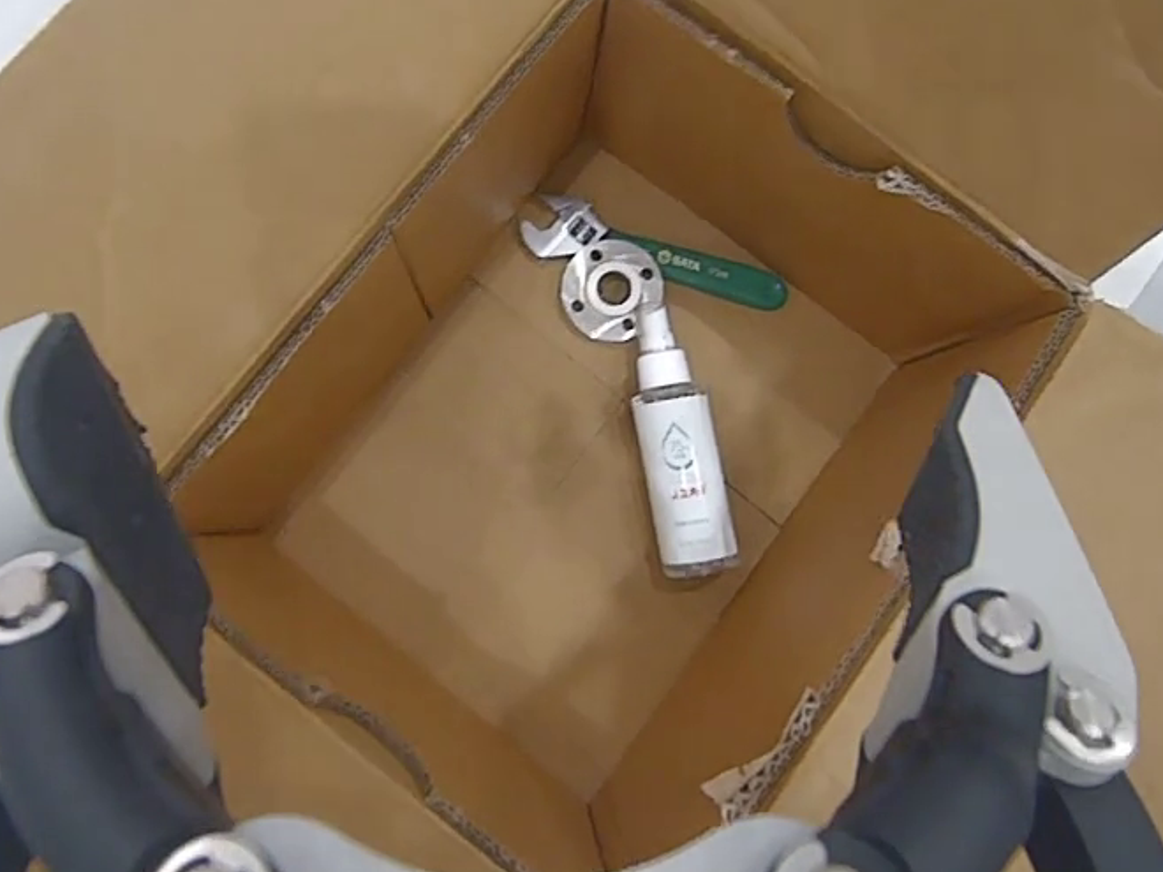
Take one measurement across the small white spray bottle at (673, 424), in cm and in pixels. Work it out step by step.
Real size ~ 13.7 cm
Edge pixels: (651, 307), (703, 577)
Size in pixels = sqrt((703 - 651)**2 + (577 - 307)**2) = 275 px
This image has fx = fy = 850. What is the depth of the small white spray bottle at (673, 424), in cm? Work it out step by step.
Distance = focal length * real size / size in pixels = 850 * 13.7 / 275 = 42.3 cm
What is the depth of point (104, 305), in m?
0.26
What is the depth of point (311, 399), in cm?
36.0
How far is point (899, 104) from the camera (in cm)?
31.6
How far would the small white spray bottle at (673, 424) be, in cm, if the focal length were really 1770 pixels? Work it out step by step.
Distance = focal length * real size / size in pixels = 1770 * 13.7 / 275 = 88.2 cm
